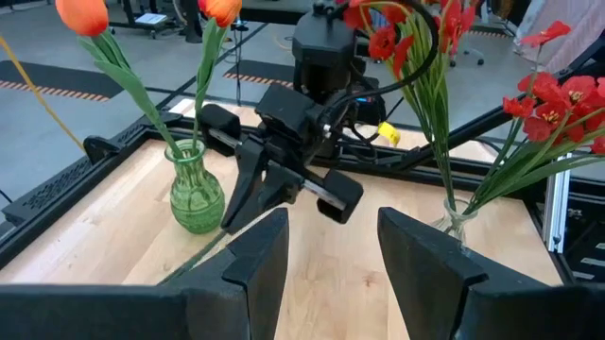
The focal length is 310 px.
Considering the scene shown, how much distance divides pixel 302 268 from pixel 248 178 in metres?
0.175

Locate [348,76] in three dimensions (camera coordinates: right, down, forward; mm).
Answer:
(43, -97, 306)

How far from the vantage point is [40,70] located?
117.63 inches

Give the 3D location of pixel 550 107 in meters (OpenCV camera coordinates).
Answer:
(0.191, -0.051, 0.235)

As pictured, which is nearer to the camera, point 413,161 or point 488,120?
point 488,120

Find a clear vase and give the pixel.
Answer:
[454, 224]

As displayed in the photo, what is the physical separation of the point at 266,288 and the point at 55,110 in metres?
3.146

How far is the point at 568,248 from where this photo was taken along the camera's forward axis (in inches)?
22.04

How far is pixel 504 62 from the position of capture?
142.11 inches

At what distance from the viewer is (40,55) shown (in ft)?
10.695

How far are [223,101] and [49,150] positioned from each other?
49.53 inches

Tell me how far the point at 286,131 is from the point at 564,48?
3.985m

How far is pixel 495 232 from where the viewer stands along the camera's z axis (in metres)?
0.479

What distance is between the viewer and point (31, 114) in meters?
2.357

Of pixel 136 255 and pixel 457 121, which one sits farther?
pixel 457 121

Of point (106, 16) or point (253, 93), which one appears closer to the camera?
point (106, 16)

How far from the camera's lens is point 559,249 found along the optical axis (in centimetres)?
45.2

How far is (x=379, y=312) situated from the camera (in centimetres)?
36.9
